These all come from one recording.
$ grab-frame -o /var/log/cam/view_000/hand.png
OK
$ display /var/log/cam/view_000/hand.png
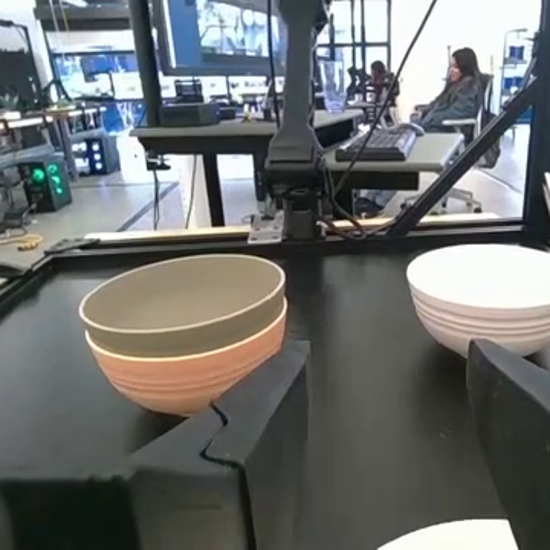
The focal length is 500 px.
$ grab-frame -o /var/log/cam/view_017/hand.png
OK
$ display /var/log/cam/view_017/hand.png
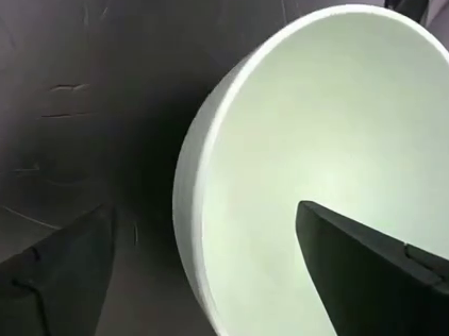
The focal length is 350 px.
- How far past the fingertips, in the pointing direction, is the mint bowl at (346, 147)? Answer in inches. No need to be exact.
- ~3 inches
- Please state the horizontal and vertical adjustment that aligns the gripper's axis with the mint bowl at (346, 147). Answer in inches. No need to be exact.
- right 3 inches; up 0 inches
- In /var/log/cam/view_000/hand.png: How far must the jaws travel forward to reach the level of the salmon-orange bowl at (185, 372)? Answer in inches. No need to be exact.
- ~8 inches
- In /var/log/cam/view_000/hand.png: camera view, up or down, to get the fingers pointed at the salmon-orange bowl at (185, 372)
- down
